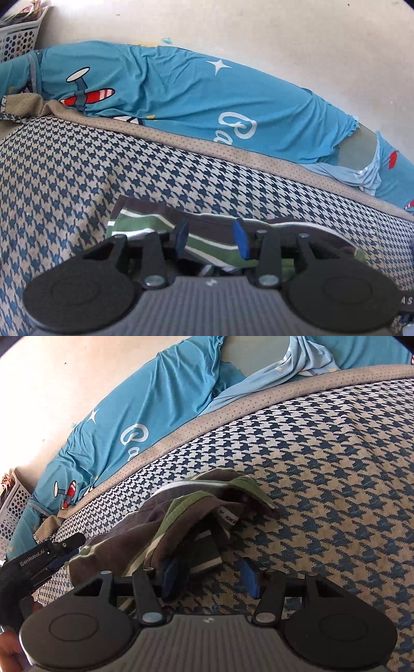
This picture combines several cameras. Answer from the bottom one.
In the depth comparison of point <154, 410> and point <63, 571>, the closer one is point <154, 410>.
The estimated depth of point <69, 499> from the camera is 512 mm.
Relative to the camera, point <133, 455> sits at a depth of 386 mm.
